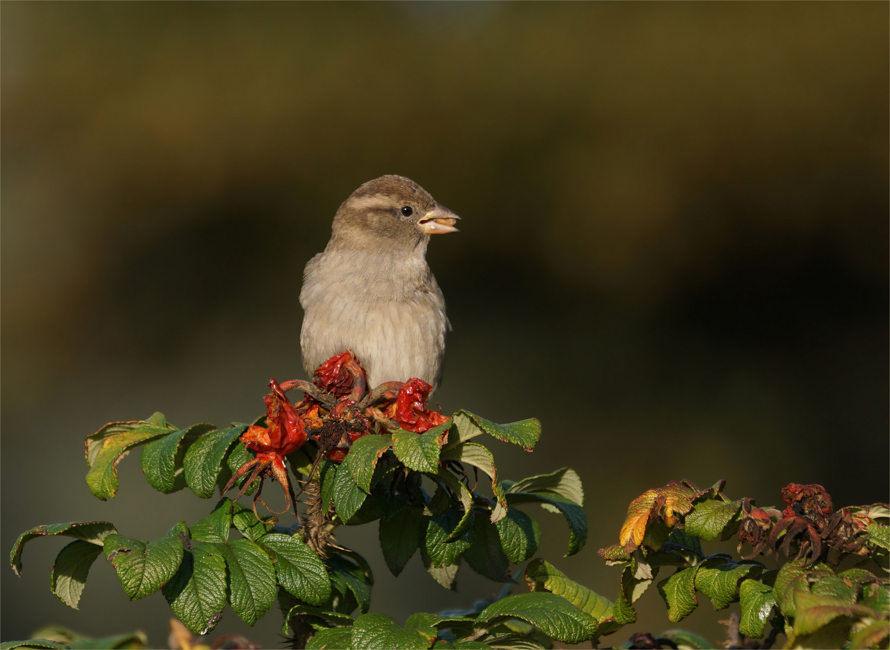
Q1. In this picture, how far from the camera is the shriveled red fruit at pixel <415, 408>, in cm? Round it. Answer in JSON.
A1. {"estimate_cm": 28}

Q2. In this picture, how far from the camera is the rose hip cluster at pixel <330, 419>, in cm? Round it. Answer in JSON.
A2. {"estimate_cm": 28}

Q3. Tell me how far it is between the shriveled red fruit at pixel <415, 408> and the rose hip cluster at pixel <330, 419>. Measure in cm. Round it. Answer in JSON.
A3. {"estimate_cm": 2}

